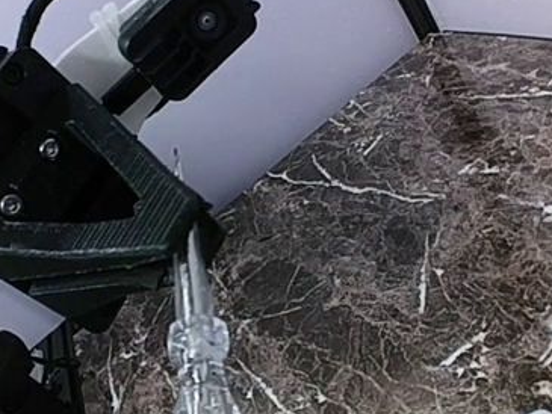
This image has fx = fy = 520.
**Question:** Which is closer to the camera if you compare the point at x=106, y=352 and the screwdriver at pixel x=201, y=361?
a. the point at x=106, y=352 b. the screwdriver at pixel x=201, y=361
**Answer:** b

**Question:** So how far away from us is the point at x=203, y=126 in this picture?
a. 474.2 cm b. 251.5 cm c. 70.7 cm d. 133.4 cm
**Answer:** c

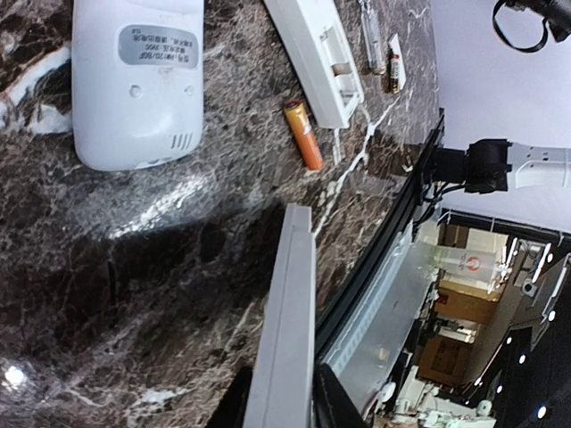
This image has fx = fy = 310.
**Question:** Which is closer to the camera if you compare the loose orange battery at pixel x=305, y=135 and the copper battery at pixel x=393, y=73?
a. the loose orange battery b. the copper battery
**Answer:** a

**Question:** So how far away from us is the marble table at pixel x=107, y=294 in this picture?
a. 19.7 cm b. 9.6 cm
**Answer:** b

